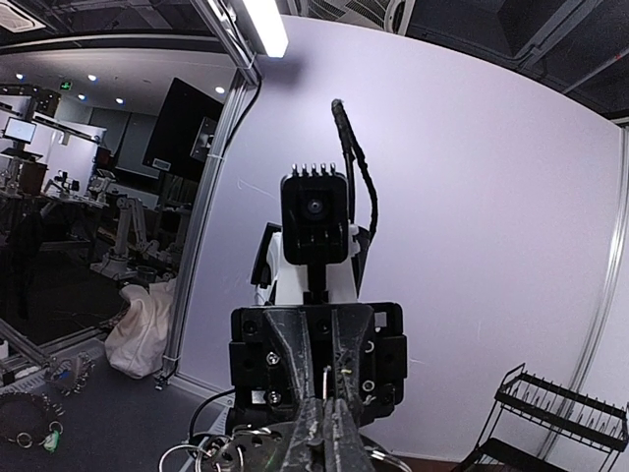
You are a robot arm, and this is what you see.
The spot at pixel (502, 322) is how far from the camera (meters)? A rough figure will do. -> 0.67 m
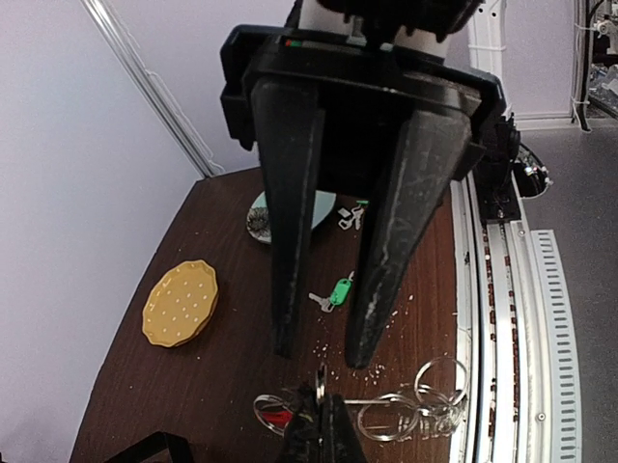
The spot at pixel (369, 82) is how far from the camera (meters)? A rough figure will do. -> 0.09 m
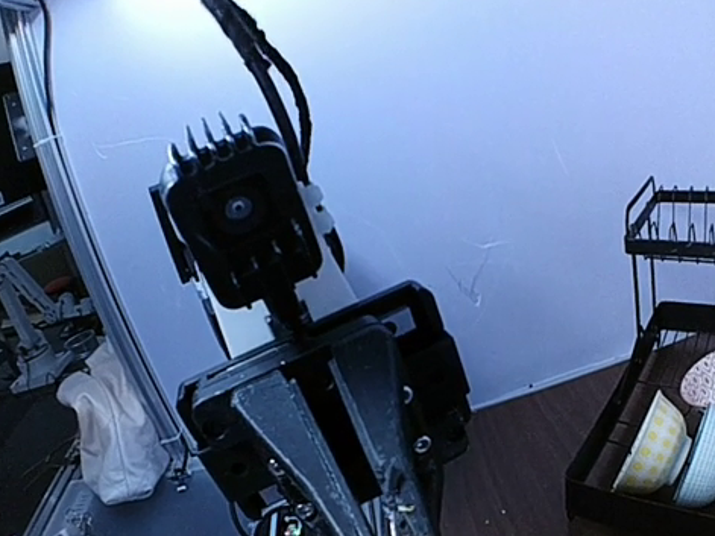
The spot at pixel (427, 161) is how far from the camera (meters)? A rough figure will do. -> 0.66 m
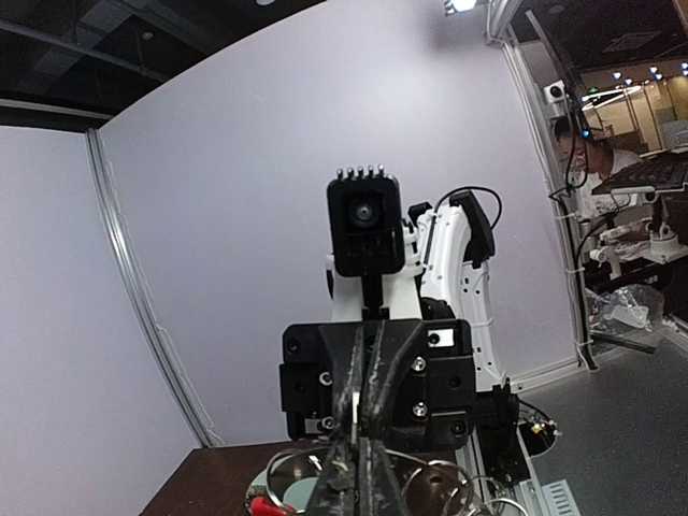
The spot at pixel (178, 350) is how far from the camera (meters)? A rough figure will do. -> 0.87 m
